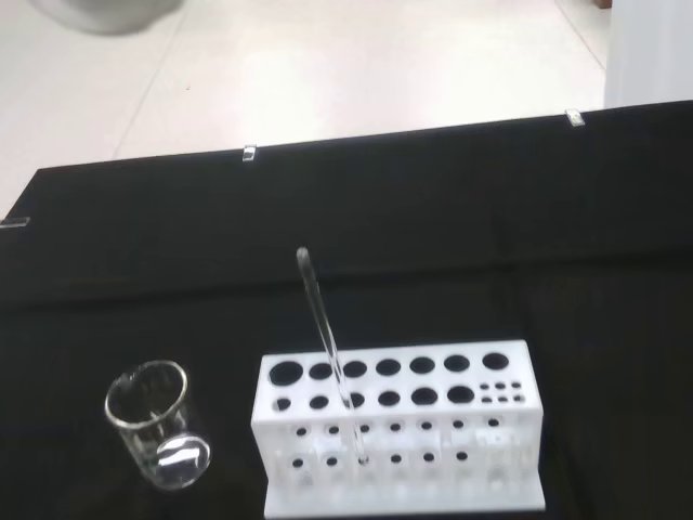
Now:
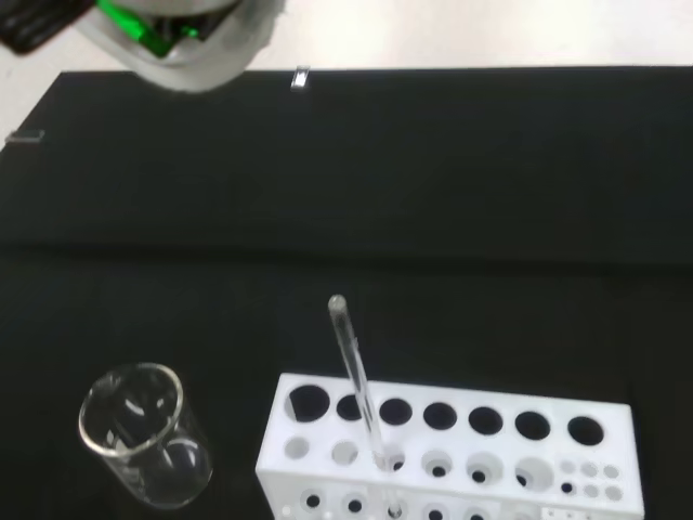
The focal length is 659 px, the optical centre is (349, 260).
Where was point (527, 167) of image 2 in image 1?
[442, 200]
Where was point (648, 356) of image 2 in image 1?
[547, 324]
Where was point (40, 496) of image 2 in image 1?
[68, 492]
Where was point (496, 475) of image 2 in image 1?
[433, 399]
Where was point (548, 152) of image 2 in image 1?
[457, 187]
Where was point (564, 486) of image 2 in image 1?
[483, 399]
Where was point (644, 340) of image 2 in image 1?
[544, 313]
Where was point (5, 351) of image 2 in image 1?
[21, 389]
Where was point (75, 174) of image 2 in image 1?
[62, 247]
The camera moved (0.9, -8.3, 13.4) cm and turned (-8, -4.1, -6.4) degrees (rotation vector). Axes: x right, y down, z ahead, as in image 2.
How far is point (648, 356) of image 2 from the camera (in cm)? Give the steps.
In image 1: (547, 324)
Lens distortion: small
With the camera's turn undone = (547, 324) rotated by (8, 4.1, 6.4) degrees = (595, 257)
Disparity in y = 257 - 356 = -99 px
Pixels from centre = 257 - 260 = -3 px
Depth = (focal length * move down - pixels from centre * move ahead) / disparity = (659 * (-8.3) - (-3) * 13.4) / (-99) = (-5469.7 - (-40.2)) / (-99) = -5429.5 / (-99) = 54.8 cm
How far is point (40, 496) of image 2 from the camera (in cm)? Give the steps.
In image 1: (68, 492)
Lens distortion: small
With the camera's turn undone = (68, 492) rotated by (8, 4.1, 6.4) degrees = (113, 360)
Disparity in y = 360 - 496 = -136 px
Pixels from centre = 360 - 260 = 100 px
Depth = (focal length * move down - pixels from centre * move ahead) / disparity = (659 * (-8.3) - 100 * 13.4) / (-136) = (-5469.7 - 1340) / (-136) = -6809.7 / (-136) = 50.1 cm
